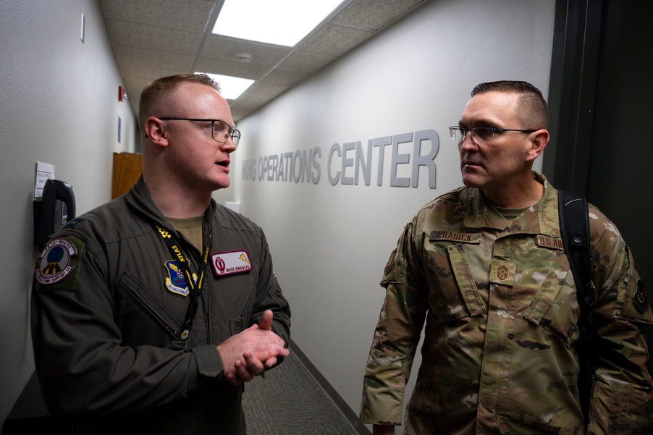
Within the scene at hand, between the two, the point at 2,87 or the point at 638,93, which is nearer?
the point at 2,87

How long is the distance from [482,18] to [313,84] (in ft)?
7.03

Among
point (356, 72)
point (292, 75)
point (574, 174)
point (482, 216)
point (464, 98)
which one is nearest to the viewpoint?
point (482, 216)

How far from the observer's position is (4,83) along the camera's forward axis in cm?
108

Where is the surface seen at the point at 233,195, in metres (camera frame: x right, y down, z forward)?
(-1.57, -0.38, 7.57)

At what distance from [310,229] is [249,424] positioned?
5.26ft

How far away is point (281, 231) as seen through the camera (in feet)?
15.2

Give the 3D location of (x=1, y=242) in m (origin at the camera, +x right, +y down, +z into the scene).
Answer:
(-0.82, 0.06, 1.14)

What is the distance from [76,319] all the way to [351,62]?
270 cm

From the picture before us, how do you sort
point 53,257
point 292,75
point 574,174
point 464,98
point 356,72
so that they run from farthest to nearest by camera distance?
point 292,75
point 356,72
point 464,98
point 574,174
point 53,257

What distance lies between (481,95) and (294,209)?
9.98 feet

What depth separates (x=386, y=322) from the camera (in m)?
1.36

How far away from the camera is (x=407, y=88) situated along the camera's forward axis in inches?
96.4

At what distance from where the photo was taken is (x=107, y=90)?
326cm

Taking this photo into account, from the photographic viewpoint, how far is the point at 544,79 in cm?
163

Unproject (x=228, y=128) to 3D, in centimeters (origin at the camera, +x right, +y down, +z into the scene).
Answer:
(-27, -24, 123)

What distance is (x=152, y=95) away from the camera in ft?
3.92

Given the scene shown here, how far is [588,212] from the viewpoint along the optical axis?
122cm

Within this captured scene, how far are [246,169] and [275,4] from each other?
4125 mm

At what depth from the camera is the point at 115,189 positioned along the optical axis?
3.81 metres

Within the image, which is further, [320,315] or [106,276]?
[320,315]

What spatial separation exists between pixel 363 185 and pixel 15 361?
2.03 meters

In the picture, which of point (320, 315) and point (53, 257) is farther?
point (320, 315)
